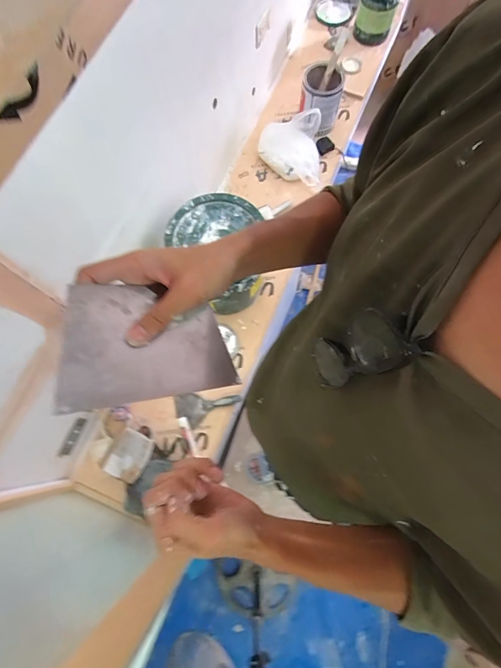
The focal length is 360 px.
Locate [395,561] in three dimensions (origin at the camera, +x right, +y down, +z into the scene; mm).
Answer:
(140, 220, 347)

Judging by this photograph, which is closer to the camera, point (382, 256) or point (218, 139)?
point (382, 256)

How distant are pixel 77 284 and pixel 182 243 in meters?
0.84

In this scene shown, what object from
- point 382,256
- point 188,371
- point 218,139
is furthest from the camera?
point 218,139

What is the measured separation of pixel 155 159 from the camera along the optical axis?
4.761ft

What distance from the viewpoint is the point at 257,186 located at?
5.075ft

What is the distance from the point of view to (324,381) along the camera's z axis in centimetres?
34.2

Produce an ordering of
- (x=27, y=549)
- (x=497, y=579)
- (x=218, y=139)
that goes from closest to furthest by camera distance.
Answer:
1. (x=497, y=579)
2. (x=27, y=549)
3. (x=218, y=139)

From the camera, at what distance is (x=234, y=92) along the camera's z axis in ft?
4.93

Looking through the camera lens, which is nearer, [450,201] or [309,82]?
[450,201]

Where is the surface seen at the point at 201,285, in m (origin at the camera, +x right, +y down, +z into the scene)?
(-0.039, -0.039, 0.288)

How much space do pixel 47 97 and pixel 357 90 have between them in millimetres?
1893

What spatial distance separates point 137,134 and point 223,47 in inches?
17.10

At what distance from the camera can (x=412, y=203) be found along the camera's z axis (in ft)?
0.78

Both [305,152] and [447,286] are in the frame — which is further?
[305,152]

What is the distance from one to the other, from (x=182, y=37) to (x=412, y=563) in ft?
4.48

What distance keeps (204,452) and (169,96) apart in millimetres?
1229

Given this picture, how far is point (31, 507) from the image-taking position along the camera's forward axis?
1018 mm

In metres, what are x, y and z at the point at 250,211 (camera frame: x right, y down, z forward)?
(-0.001, -0.380, 1.111)

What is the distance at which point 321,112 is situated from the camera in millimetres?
1484

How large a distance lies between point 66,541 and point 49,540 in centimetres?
4.6

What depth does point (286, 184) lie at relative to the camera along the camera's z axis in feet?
4.99

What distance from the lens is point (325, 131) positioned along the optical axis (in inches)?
62.42
